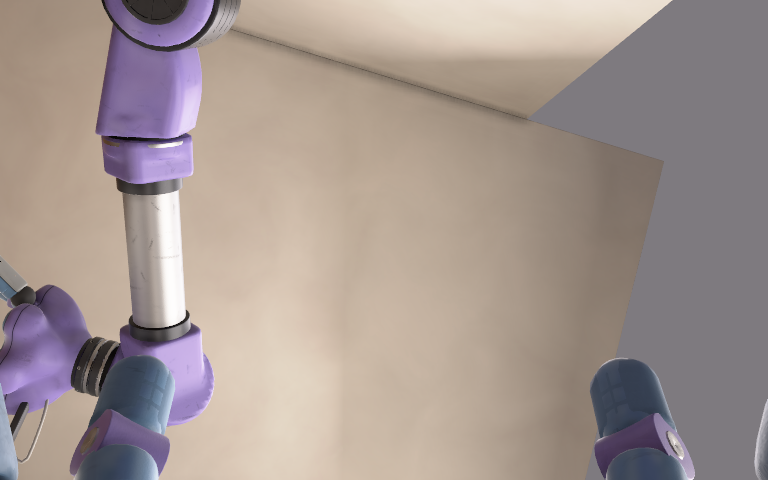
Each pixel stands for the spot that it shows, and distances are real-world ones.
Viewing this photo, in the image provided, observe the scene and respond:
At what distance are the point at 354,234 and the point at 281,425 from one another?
65.6 cm

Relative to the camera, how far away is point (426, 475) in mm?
2196

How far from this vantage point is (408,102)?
2270 mm

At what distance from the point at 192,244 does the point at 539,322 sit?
116.7cm

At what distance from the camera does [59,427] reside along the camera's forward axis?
210.8cm

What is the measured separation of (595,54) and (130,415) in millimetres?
1671

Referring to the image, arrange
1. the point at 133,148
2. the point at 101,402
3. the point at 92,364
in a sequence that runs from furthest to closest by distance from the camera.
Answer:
the point at 92,364
the point at 133,148
the point at 101,402

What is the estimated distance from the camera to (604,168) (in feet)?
7.594

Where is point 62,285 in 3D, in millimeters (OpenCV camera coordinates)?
(-1014, 143, 2136)

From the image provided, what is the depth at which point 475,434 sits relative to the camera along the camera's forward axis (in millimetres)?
2218

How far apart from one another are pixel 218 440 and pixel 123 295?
0.550 meters

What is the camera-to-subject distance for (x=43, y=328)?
67.3 cm

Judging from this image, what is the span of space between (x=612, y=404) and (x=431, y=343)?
6.705 feet

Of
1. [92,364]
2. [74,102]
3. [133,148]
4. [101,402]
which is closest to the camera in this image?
[101,402]

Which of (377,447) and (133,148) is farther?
(377,447)

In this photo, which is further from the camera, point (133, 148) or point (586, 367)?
point (586, 367)

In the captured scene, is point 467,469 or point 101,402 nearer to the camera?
point 101,402

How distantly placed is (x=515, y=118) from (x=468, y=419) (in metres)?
1.018

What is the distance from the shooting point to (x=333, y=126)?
224.3 cm

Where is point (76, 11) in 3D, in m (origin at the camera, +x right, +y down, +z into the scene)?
(-0.996, -0.740, 2.194)

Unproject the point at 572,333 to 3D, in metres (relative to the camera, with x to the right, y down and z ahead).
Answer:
(0.631, 0.313, 2.268)

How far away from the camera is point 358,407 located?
219.1 cm

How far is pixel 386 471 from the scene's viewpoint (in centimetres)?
218.6
